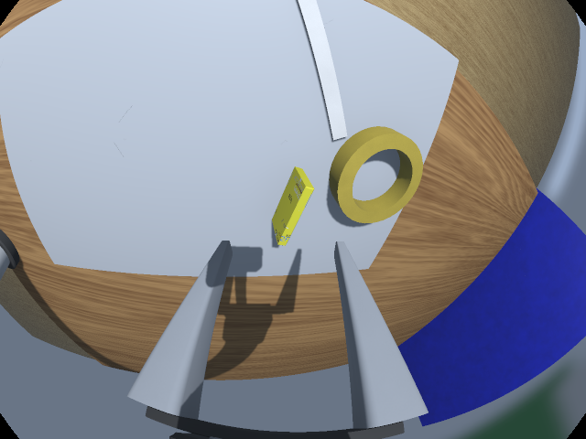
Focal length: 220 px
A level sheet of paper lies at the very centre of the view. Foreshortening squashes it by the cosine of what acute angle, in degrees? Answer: 40
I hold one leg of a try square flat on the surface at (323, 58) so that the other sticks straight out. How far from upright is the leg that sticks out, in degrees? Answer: 0
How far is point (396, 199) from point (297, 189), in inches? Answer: 4.9
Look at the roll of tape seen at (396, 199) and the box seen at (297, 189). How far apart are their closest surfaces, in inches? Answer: 1.2
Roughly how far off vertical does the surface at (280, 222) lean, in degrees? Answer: 0
